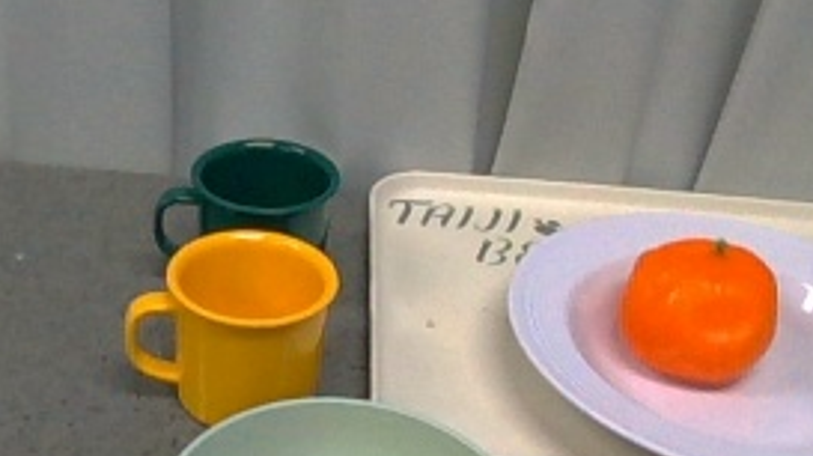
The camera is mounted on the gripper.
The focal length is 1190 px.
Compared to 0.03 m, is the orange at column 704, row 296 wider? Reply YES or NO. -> YES
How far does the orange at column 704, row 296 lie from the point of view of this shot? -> The estimated depth of the orange at column 704, row 296 from the camera is 561 mm.
